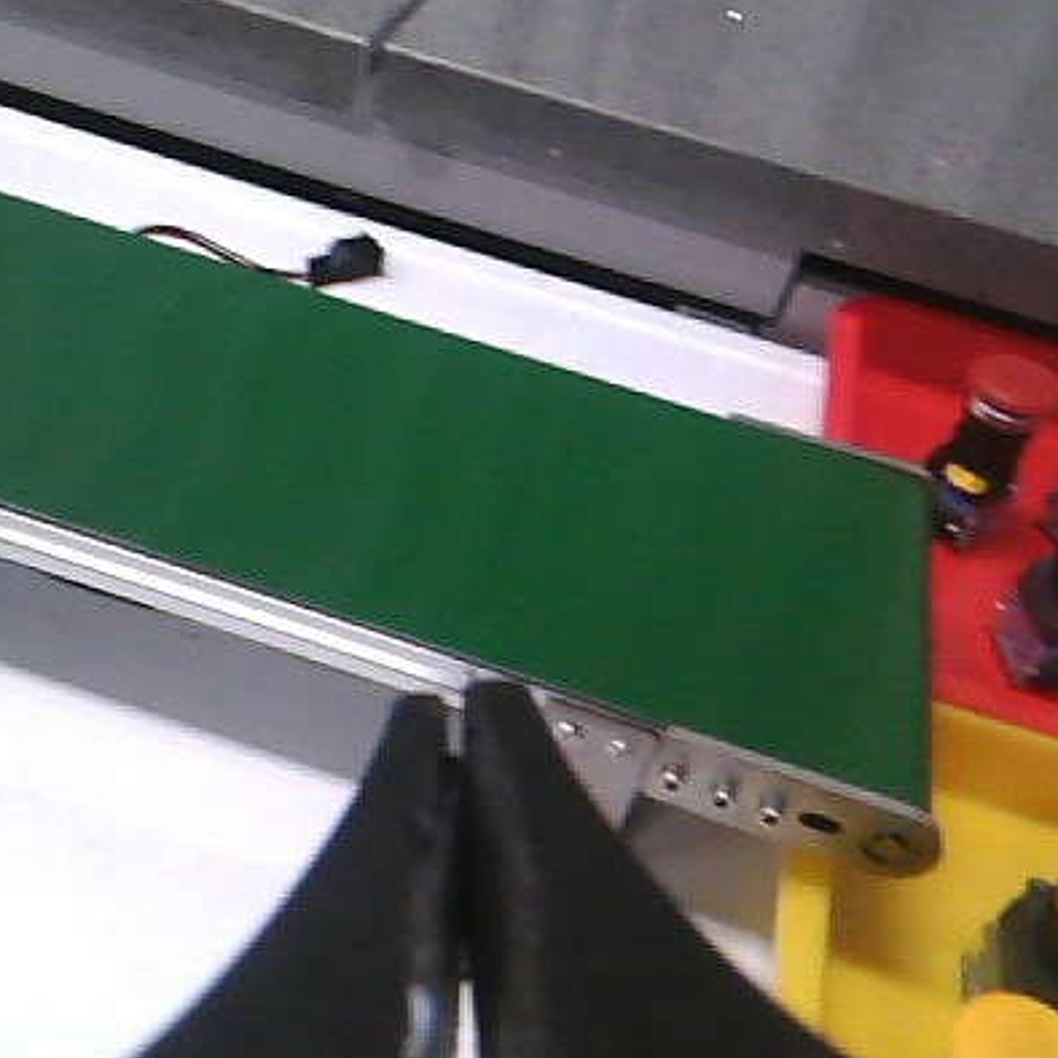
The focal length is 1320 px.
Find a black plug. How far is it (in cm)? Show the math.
Pixel: (355, 259)
Opposite edges: (307, 269), (383, 250)
Apparent size = √((383 - 307)² + (269 - 250)²) = 78 px
Actual size ≈ 3.8 cm
Depth = focal length · actual size / apparent size = 1320 · 3.8 / 78 = 64.3 cm
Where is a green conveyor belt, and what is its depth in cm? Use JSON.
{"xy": [653, 557], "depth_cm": 42.0}
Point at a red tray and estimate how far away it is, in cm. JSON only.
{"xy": [898, 353], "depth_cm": 63.5}
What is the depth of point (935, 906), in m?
0.421
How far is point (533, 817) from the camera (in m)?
0.089
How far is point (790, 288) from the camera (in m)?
0.649
